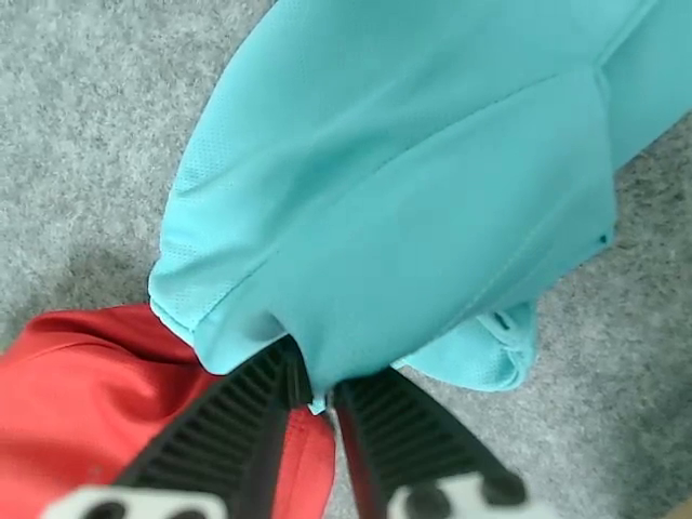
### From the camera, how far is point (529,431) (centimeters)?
Roughly 19.4 cm.

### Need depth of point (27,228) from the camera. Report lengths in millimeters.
Maybe 227 mm.

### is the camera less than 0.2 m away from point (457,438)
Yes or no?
yes

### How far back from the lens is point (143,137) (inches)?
Close to 8.1 in.

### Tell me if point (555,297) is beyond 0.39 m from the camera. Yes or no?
no

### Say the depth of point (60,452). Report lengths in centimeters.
It's 18.3 cm away.

